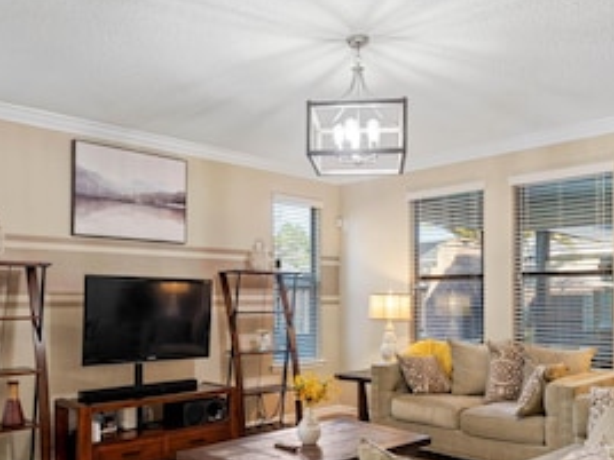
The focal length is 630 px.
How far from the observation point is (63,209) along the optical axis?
5.06 meters

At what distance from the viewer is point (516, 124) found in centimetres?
515

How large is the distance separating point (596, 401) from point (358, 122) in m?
1.92

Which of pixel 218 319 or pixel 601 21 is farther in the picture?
pixel 218 319

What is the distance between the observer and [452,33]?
11.4 ft

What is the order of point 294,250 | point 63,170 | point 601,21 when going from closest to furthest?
1. point 601,21
2. point 63,170
3. point 294,250

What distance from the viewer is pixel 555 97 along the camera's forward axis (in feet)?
14.6

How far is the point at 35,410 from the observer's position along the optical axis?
4433mm

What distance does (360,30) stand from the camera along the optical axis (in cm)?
345

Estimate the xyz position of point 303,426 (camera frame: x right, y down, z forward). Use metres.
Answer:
(-0.01, 1.10, 3.40)

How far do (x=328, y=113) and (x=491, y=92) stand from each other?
1528 mm

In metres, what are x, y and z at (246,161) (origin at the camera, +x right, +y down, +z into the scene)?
(-0.56, -0.62, 6.22)

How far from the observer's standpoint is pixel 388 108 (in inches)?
130

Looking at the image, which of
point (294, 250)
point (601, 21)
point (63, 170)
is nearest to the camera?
point (601, 21)

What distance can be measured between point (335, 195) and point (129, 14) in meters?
3.95

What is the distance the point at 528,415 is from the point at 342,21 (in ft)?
9.14

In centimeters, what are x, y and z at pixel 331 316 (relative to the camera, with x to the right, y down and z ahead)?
(28, 98, 687)

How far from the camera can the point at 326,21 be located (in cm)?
336

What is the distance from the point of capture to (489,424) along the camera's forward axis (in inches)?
168

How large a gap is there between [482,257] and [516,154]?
3.12 ft

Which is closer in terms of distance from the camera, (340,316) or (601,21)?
(601,21)

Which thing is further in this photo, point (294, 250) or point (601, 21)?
point (294, 250)

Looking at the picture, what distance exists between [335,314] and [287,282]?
75 centimetres
